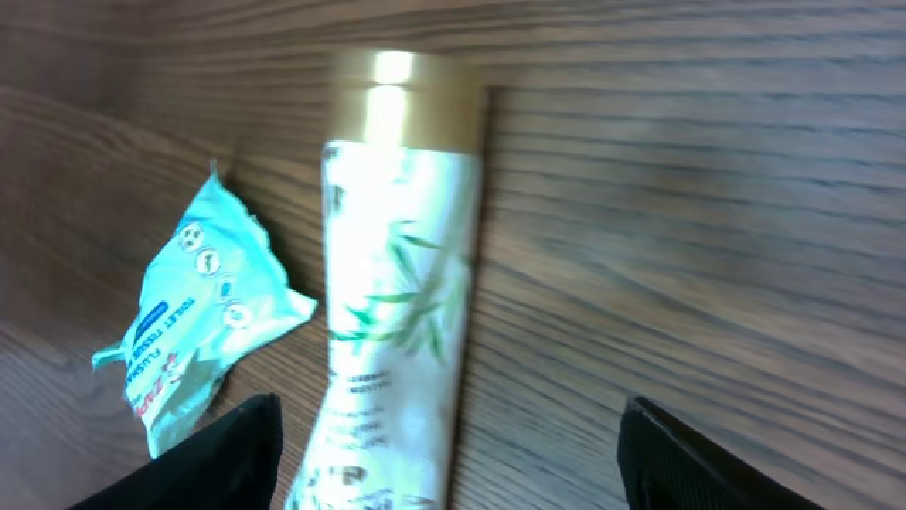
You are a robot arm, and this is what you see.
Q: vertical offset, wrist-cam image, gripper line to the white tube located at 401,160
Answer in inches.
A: 1.6 in up.
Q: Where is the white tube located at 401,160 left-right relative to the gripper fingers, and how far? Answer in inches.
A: 0.5 in left.
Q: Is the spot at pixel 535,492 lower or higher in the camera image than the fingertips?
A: Lower.
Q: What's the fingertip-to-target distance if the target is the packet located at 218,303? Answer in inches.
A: 5.5 in.
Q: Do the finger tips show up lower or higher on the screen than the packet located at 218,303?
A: Lower.
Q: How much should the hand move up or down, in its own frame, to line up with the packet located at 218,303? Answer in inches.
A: 1.1 in down.
